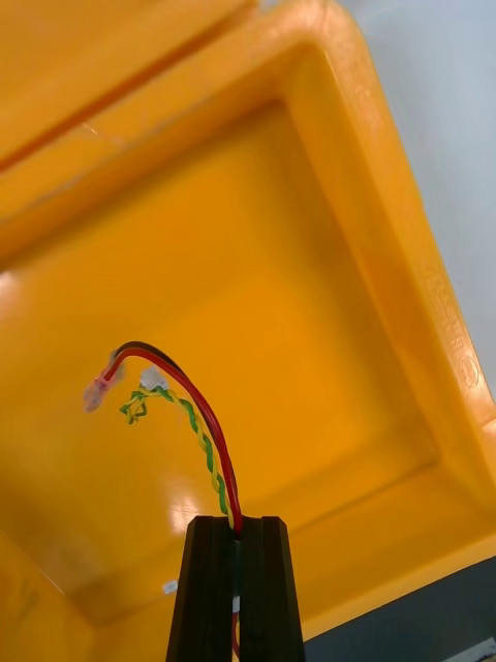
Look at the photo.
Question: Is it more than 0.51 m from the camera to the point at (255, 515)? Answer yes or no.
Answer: no

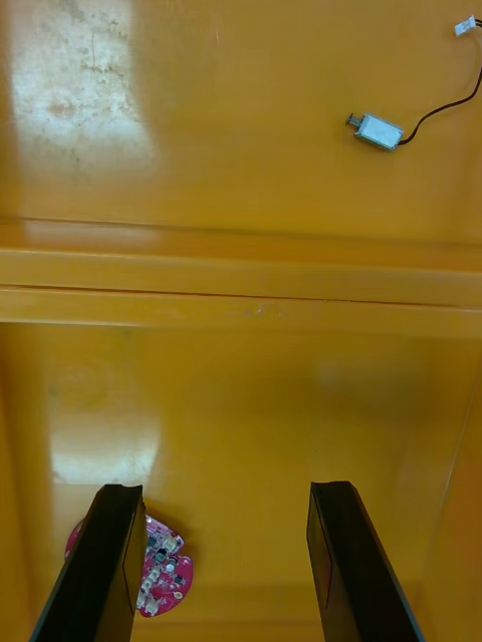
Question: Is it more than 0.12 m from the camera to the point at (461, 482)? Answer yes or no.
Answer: yes

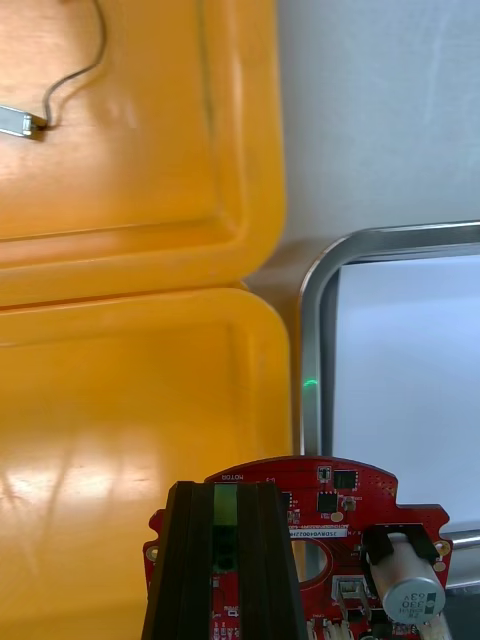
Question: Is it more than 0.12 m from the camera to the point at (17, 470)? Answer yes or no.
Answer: yes

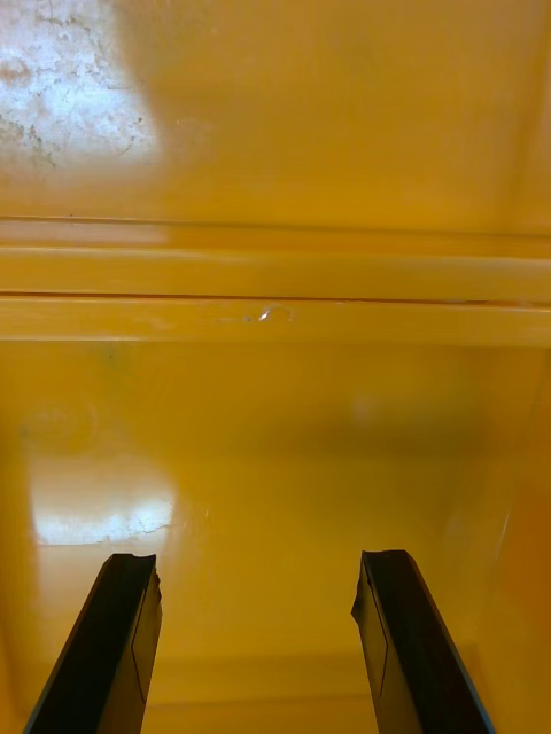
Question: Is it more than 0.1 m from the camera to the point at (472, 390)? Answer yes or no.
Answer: yes

